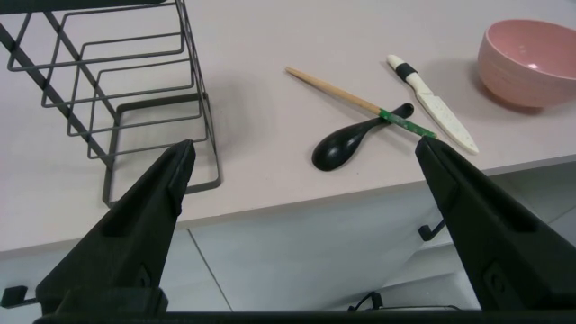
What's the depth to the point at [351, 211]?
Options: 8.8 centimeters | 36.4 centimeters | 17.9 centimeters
36.4 centimeters

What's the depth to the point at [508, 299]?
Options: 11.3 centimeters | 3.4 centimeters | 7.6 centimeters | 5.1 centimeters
7.6 centimeters

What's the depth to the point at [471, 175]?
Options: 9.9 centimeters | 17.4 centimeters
9.9 centimeters

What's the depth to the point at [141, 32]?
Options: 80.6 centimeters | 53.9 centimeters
53.9 centimeters

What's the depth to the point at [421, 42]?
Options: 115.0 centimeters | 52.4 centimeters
52.4 centimeters

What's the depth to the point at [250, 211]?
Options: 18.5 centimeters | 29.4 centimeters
29.4 centimeters

